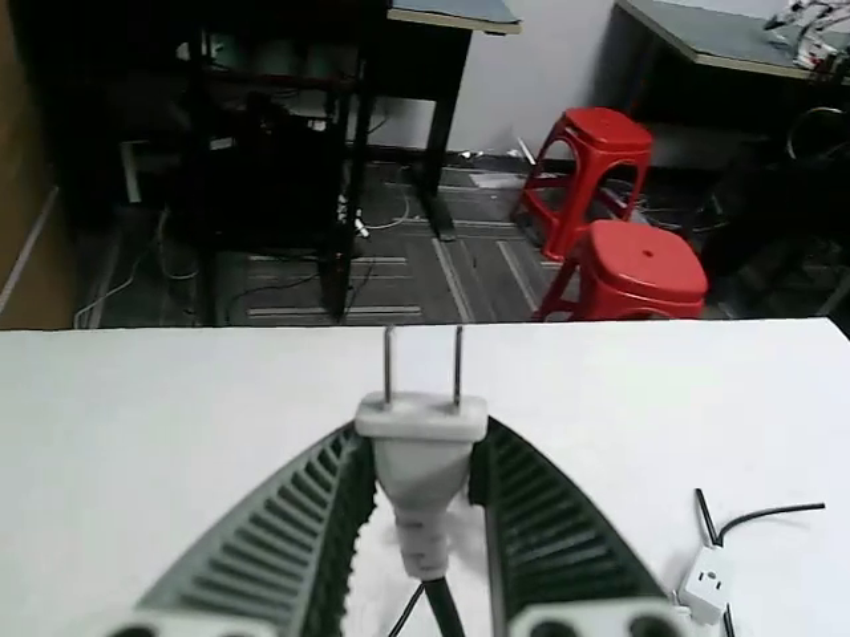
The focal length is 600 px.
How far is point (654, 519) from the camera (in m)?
0.48
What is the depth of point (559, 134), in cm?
209.8
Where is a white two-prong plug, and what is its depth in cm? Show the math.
Location: (423, 434)
Edges: (356, 429), (469, 461)
Size in the image = √((469 − 356)² + (461 − 429)²) = 117 px
True size ≈ 2.3 cm
Depth = focal length × true size ÷ size in the image = 600 × 2.3 ÷ 117 = 11.8 cm
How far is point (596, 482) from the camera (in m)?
0.50
